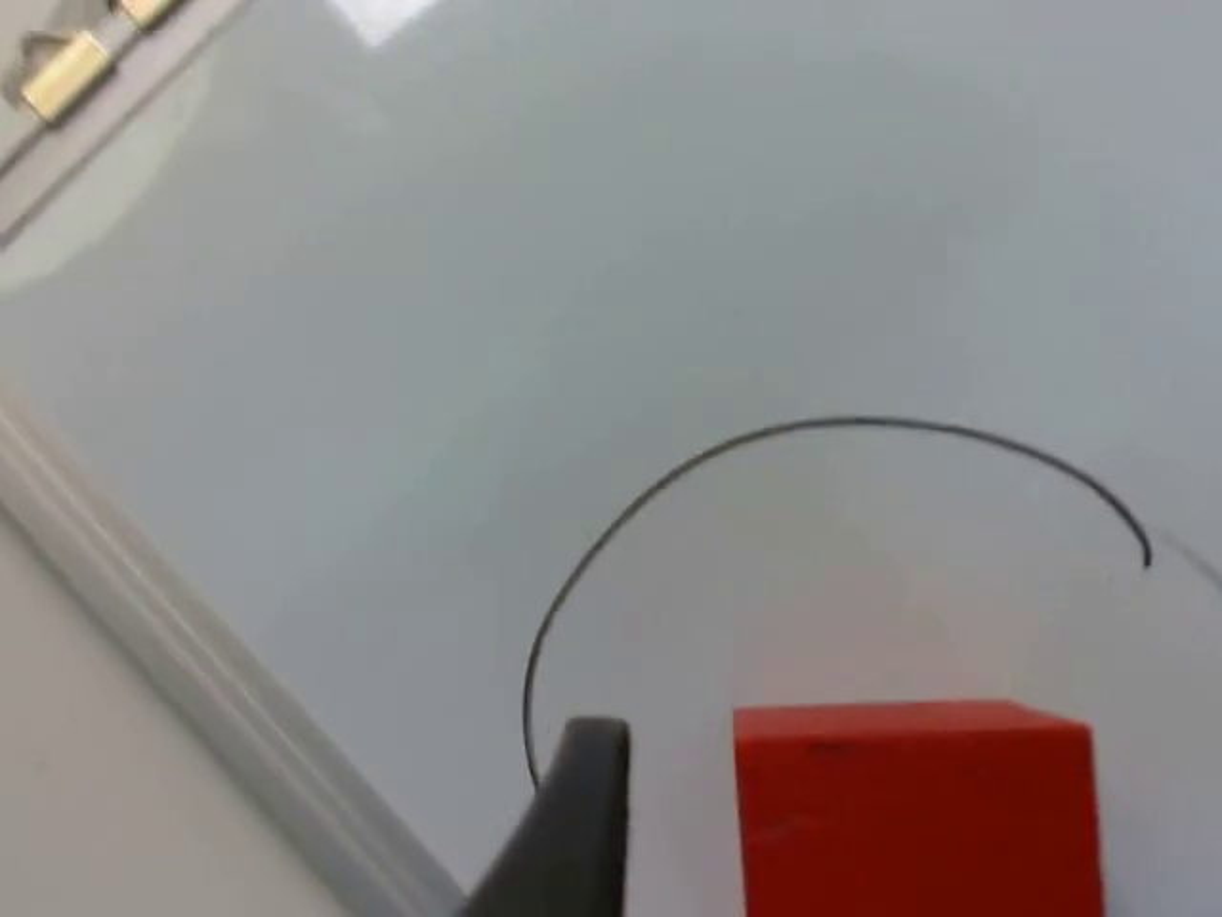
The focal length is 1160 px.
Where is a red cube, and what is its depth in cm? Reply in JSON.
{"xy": [881, 810], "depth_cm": 16.5}
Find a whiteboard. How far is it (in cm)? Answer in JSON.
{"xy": [440, 281], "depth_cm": 22.9}
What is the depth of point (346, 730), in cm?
22.3
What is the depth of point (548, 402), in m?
0.226
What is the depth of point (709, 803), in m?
0.217
